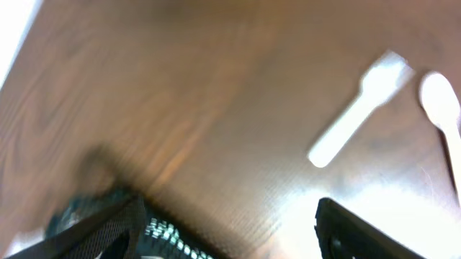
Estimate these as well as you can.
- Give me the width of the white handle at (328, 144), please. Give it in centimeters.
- 2.8 cm
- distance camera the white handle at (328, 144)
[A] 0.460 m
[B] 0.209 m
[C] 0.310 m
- [C] 0.310 m
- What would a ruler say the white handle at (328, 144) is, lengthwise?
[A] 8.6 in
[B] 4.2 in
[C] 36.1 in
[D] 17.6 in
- [B] 4.2 in
